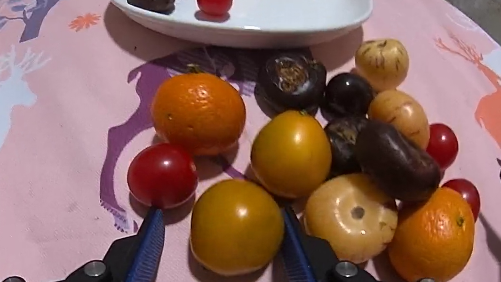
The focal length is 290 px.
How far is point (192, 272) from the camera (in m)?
0.11
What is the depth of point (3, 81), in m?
0.19
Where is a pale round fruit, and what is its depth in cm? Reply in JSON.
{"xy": [352, 219], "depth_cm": 10.1}
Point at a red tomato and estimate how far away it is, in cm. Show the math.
Pixel: (162, 175)
Edge pixels: (128, 186), (195, 168)
Apparent size = sqrt((195 - 128)^2 + (186 - 168)^2) = 69 px
Real size ≈ 3.0 cm
Distance from the camera = focal length * real size / apparent size = 290 * 3.0 / 69 = 12.6 cm
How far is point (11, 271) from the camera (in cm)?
10.2
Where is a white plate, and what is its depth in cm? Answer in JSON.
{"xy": [272, 30], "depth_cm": 16.4}
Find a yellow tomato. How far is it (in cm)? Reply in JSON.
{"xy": [236, 226], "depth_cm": 9.8}
